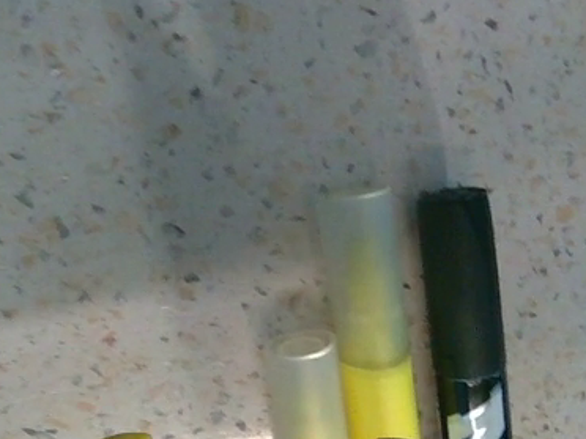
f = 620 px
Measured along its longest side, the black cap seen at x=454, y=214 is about 4 cm.
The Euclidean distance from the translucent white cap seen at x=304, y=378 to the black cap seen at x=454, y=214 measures 4 cm.
